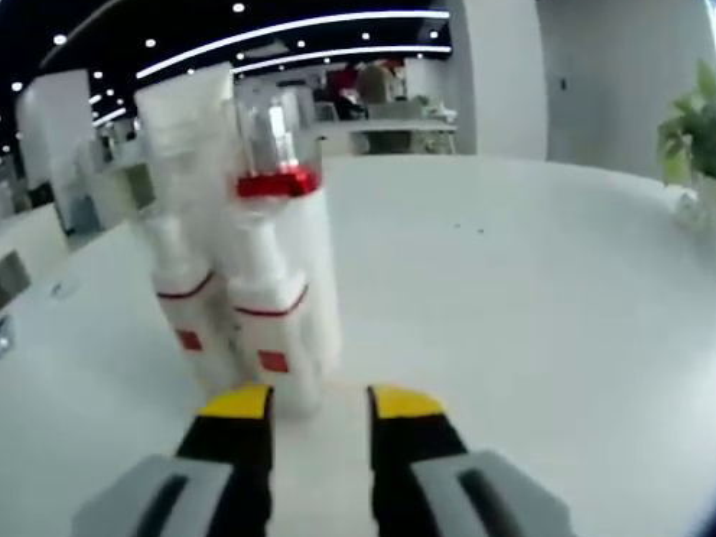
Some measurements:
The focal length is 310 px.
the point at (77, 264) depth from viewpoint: 35 cm
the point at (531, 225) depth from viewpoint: 37 cm
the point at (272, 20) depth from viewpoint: 332 cm
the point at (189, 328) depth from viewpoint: 14 cm
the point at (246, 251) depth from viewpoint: 11 cm
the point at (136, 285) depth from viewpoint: 29 cm
